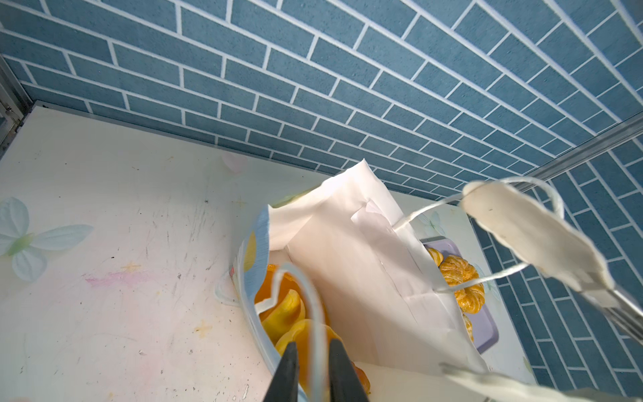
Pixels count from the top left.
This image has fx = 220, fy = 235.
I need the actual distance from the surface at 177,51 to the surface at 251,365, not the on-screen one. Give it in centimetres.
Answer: 47 cm.
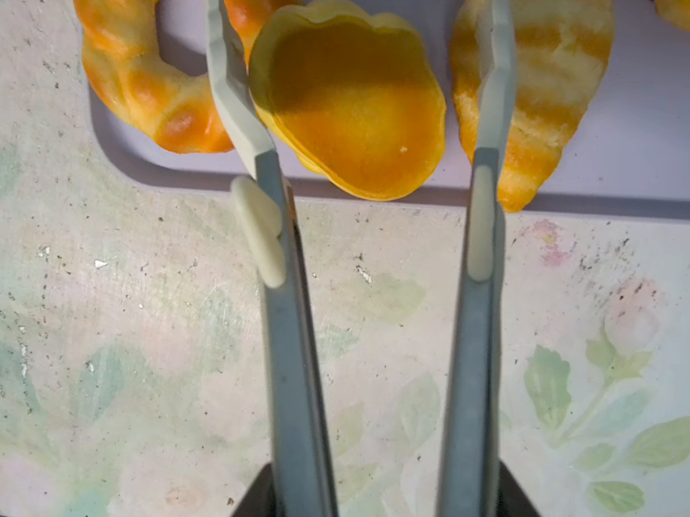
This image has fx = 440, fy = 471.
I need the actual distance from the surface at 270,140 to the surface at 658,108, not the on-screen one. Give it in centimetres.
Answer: 21 cm.
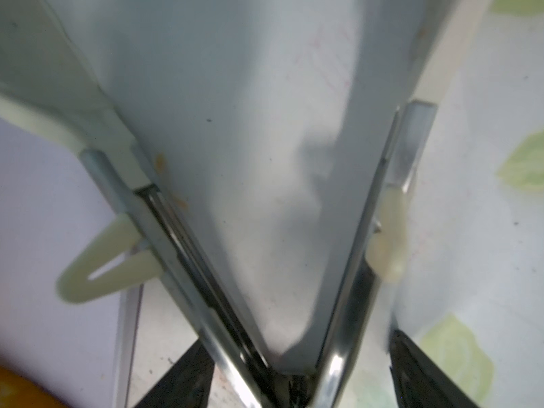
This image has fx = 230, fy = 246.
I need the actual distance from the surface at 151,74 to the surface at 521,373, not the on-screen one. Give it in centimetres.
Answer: 18 cm.
